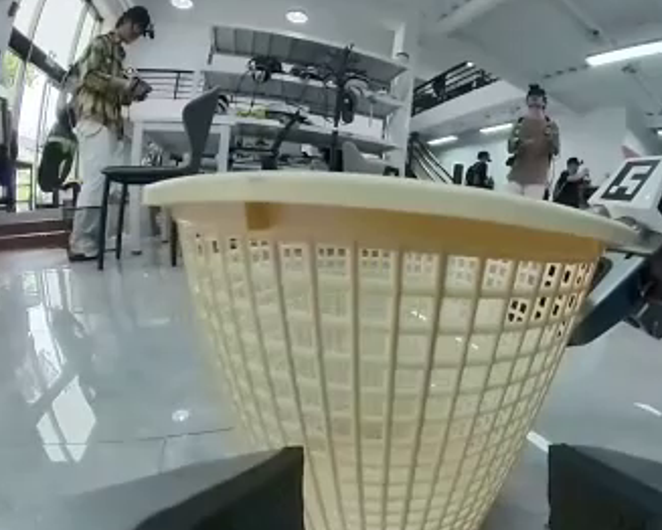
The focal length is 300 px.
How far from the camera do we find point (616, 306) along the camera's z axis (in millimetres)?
162

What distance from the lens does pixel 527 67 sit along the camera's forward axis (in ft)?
11.850

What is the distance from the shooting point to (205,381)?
1.554 ft

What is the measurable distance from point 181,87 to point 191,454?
10027 millimetres

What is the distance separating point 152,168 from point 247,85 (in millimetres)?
1951

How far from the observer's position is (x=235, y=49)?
9.428 feet

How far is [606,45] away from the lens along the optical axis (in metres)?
2.374

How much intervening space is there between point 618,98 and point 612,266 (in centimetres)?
601.7

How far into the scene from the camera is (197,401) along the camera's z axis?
418mm

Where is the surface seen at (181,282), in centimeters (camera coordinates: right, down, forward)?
(-55.4, 5.5, 114.7)

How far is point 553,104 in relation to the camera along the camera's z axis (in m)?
4.108

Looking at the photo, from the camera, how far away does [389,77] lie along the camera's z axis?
10.350 feet

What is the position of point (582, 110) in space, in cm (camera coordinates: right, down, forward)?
(423.1, -300.0, 401.0)

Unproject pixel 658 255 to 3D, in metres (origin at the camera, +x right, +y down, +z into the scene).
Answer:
(0.245, -0.015, 0.148)

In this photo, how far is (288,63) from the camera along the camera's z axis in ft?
10.187
